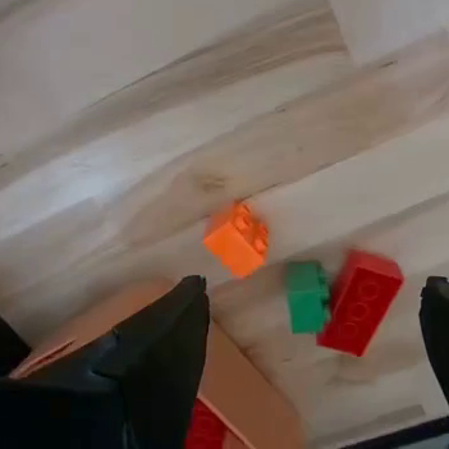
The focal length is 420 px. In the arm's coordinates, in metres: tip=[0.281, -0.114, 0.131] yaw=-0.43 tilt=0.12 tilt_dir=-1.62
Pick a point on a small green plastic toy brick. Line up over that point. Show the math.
Small green plastic toy brick: at (307, 284)
Going straight down, the gripper lands at: (286, 149)
Gap right in the image: about 0.011 m
Gap up in the image: about -0.075 m
Image right, in the arm's axes = (cos(yaw), sin(yaw)) = (cos(-0.43), sin(-0.43)) = (0.909, -0.417)
Image up, in the arm's axes = (-sin(yaw), cos(yaw)) = (0.417, 0.909)
Move = gap right * image right + gap up * image up = 0.011 * (0.909, -0.417) + (-0.075) * (0.417, 0.909) = (-0.021, -0.073) m
Goal = tip + move = (0.281, -0.114) + (-0.021, -0.073) = (0.260, -0.187) m
Distance to move = sqrt((-0.021)^2 + (-0.073)^2) = 0.076 m
Lined up before moving (within 0.02 m)? 0.076 >= 0.02, so no
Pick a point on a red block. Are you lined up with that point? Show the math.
Red block: at (367, 284)
Going straight down, the gripper lands at: (286, 149)
Gap right in the image: about 0.047 m
Gap up in the image: about -0.075 m
Image right, in the arm's axes = (cos(yaw), sin(yaw)) = (cos(-0.43), sin(-0.43)) = (0.909, -0.417)
Image up, in the arm's axes = (-sin(yaw), cos(yaw)) = (0.417, 0.909)
Move = gap right * image right + gap up * image up = 0.047 * (0.909, -0.417) + (-0.075) * (0.417, 0.909) = (0.011, -0.088) m
Goal = tip + move = (0.281, -0.114) + (0.011, -0.088) = (0.292, -0.202) m
Distance to move = sqrt(0.011^2 + (-0.088)^2) = 0.089 m
Lined up (within 0.02 m)? 0.089 >= 0.02, so no
